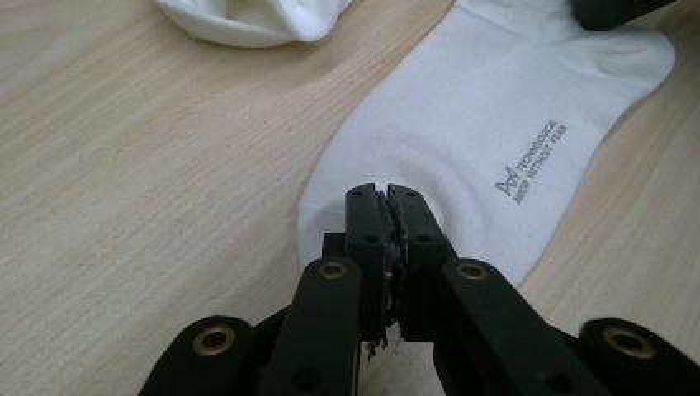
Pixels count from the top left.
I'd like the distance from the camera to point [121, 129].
Approximately 11.8 cm.
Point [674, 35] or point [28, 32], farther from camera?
Point [674, 35], it's more distant.
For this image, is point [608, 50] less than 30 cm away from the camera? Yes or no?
yes
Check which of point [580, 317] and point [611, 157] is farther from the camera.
Point [611, 157], it's more distant.
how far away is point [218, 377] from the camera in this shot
Point [218, 377] sits about 4.9 cm away.
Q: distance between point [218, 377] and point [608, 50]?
It's about 19.8 cm.
